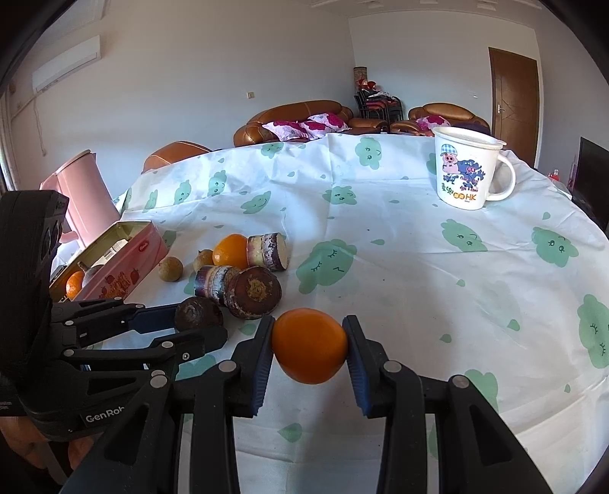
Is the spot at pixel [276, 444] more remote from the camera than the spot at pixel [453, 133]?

No

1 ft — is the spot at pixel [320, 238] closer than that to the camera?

Yes

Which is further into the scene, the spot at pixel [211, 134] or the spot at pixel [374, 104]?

The spot at pixel [374, 104]

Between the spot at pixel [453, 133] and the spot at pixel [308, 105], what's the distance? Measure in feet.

10.6 ft

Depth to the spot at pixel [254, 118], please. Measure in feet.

8.0 ft

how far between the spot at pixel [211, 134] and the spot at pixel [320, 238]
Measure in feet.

8.9 ft

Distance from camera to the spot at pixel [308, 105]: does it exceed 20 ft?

No

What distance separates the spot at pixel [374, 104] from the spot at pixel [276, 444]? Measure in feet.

14.0 ft

